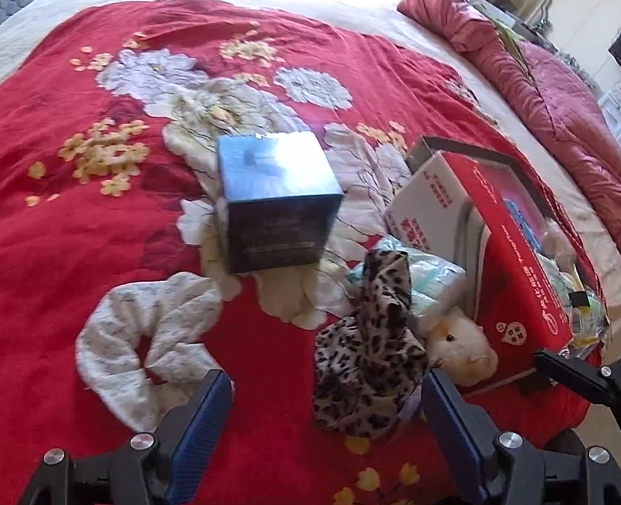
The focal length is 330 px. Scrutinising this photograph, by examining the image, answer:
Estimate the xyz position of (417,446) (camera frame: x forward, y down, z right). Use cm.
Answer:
(19.4, 13.5, 7.4)

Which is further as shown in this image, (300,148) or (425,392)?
(300,148)

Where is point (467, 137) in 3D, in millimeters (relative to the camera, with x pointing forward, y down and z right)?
(472, -193, 250)

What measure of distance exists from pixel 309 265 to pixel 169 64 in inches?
13.28

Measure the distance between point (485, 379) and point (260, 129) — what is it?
0.992ft

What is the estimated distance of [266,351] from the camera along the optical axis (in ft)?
0.69

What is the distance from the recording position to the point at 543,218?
0.41 metres

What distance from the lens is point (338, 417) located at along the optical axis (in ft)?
0.56

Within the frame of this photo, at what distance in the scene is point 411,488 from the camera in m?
0.18

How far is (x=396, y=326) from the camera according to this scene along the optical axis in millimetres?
156

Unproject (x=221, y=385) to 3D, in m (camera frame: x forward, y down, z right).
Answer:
(0.111, 0.048, -0.033)

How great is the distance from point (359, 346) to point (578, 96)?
1.21m

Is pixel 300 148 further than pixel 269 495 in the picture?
Yes

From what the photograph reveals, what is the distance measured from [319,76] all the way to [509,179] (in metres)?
0.33

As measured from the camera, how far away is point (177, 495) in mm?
62

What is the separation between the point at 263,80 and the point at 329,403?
37.7 centimetres

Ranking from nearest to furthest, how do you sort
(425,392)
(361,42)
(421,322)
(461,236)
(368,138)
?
(425,392) < (421,322) < (461,236) < (368,138) < (361,42)

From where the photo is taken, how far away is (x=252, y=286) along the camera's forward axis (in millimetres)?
233

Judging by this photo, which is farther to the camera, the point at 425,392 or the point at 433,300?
the point at 433,300

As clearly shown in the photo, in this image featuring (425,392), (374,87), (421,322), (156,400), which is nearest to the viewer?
(425,392)

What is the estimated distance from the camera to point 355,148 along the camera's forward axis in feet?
1.10

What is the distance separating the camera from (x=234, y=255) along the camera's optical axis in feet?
0.72

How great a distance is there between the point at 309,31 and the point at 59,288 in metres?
0.57
